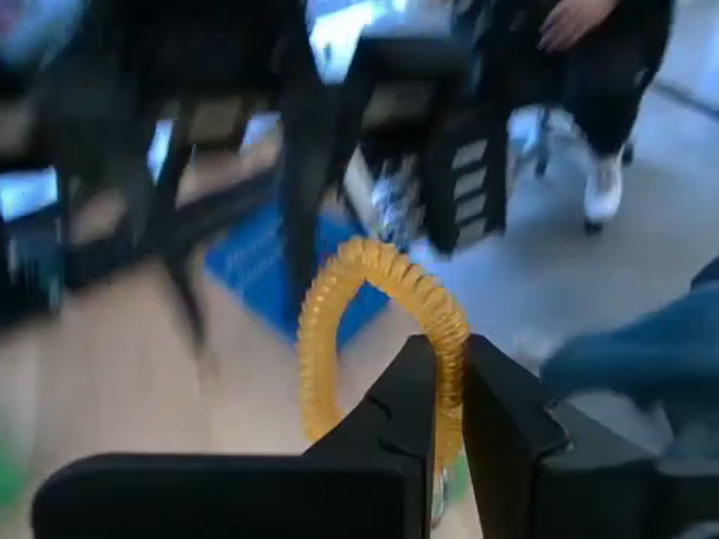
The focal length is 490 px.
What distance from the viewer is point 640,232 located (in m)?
1.47

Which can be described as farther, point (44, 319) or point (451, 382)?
point (44, 319)

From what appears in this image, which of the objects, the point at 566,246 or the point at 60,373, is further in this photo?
the point at 566,246

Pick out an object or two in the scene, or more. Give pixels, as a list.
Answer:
- yellow-orange coil ring [364,324]

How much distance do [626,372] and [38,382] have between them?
62.5 centimetres

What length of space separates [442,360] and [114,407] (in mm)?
412

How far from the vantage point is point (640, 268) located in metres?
1.38

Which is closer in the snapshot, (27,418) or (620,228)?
(27,418)

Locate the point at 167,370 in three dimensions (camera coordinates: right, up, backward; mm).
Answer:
(-171, -90, -447)

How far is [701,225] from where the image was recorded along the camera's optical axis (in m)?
1.44

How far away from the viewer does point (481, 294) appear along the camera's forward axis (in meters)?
1.43

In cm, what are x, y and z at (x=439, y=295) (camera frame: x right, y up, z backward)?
(1.8, -0.6, -10.5)

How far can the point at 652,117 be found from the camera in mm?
1863

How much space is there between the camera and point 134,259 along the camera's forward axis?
547 millimetres

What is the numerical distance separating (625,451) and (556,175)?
1.85 meters

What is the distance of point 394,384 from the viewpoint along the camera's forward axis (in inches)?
3.10

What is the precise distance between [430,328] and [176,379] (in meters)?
0.39

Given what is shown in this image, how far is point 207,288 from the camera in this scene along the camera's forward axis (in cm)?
50.9
